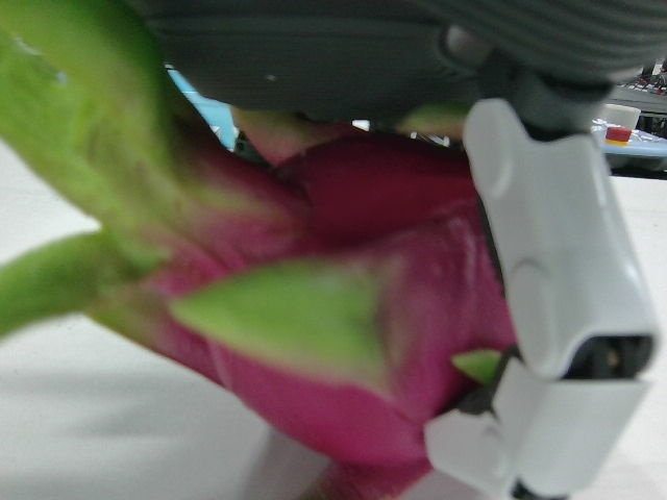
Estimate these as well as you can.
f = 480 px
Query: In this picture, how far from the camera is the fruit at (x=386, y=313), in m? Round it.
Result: 0.11 meters.
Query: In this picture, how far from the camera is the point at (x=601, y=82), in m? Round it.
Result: 0.07 meters.
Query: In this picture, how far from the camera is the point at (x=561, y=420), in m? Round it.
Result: 0.08 meters.
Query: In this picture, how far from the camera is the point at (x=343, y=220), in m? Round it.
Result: 0.11 meters.
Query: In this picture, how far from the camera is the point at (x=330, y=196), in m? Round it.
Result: 0.11 meters.
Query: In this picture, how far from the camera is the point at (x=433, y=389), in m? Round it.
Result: 0.11 meters.
